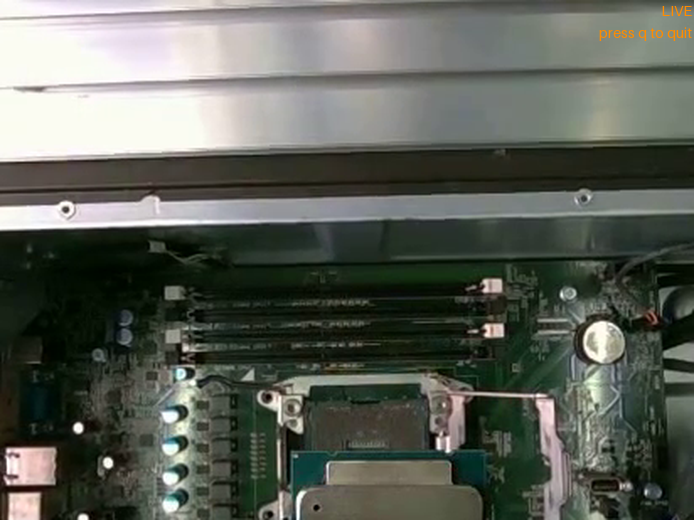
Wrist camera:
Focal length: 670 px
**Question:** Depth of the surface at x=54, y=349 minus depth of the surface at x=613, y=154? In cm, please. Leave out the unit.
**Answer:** 14.7

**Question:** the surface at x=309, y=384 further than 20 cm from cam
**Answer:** Yes.

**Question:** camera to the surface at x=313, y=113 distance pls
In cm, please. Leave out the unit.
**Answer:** 35.8

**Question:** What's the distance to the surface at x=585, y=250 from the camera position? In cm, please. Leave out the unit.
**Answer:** 30.3

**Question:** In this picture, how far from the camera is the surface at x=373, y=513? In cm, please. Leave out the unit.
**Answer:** 14.5

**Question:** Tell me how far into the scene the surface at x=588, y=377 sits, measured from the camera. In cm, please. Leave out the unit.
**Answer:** 31.5

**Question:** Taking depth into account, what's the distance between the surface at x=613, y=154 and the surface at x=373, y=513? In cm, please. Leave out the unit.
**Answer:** 11.1

